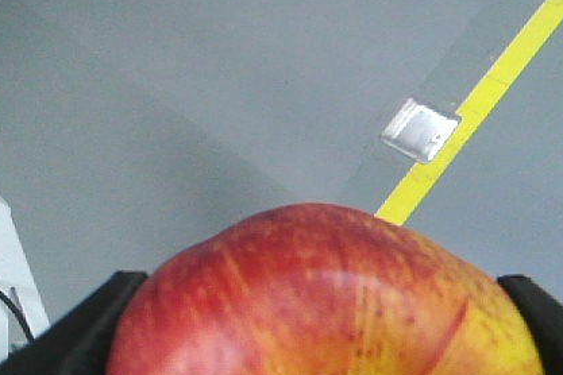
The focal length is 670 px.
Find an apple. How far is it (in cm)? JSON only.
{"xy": [316, 355], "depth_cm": 9.1}
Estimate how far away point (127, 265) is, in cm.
137.3
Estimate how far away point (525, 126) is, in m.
1.215
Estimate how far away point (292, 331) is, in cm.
9.2
